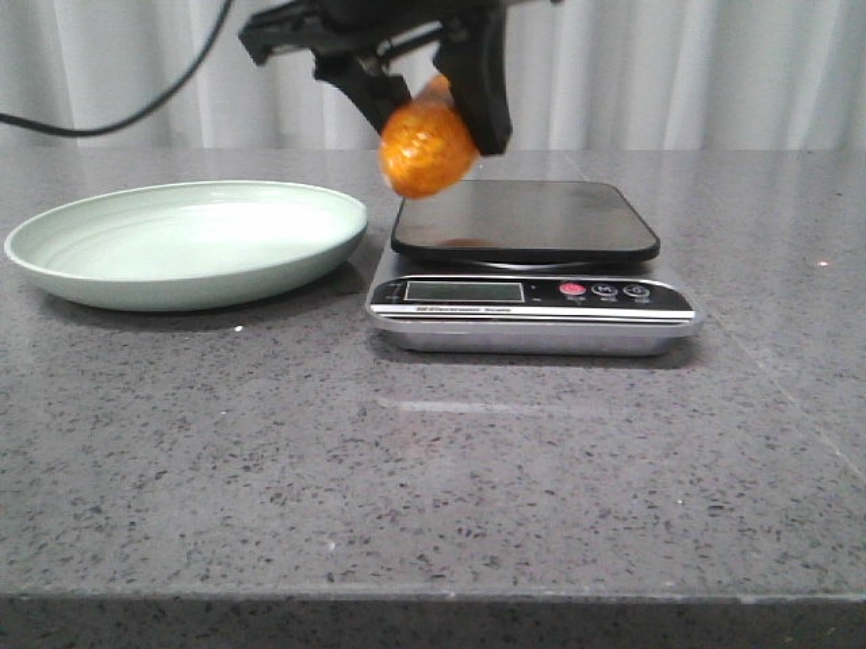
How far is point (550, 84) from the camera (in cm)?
76.8
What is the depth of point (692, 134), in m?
0.75
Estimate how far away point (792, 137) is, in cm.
75.5
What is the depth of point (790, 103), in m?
0.76
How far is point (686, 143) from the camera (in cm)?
75.6
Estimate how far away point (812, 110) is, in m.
0.74
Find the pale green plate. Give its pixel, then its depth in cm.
(137, 245), 44.2 cm
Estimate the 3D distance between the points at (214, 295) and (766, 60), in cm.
74.8
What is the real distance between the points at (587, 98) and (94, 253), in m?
0.55
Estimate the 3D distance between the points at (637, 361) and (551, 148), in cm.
52.8
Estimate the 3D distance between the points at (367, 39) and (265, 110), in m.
0.54
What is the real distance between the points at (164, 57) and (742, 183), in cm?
72.9
